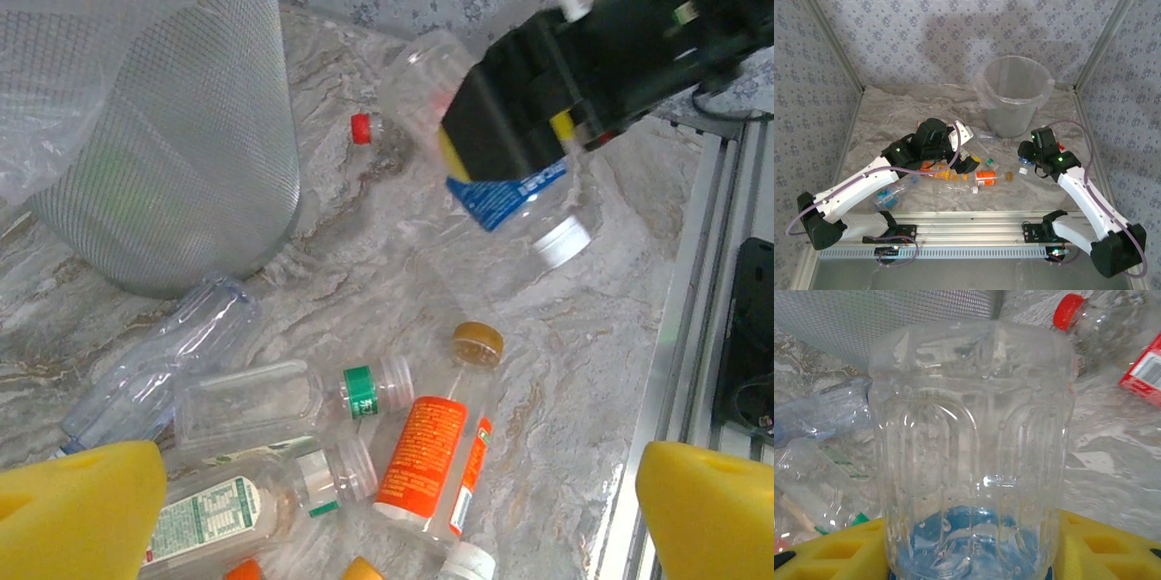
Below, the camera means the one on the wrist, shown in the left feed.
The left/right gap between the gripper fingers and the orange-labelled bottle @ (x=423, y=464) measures 16 millimeters to the right.
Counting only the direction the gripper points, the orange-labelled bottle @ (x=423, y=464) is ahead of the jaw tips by 149 millimeters.
